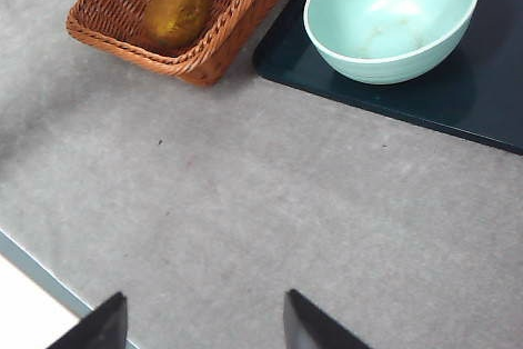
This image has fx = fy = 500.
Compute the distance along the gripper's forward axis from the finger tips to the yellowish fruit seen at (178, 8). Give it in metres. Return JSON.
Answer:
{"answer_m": 0.385}
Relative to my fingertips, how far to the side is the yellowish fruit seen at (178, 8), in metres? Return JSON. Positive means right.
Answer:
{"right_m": -0.023}
